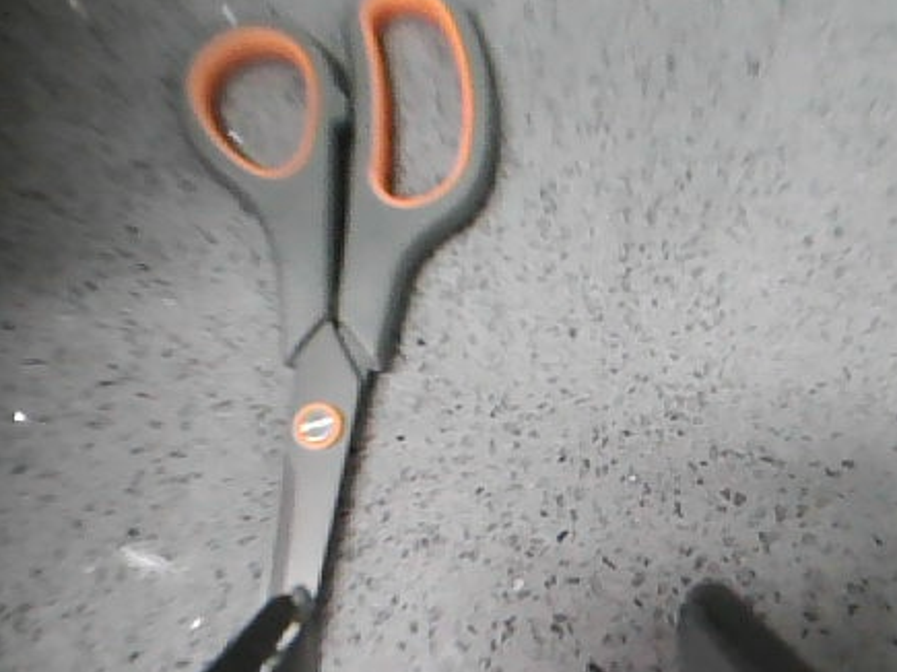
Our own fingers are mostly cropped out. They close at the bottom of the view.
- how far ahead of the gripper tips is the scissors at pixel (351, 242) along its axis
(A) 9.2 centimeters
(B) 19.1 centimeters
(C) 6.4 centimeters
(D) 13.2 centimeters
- D
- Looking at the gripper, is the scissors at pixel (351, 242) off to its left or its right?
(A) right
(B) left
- B
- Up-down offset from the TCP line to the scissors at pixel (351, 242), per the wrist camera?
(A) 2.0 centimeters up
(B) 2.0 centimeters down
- A
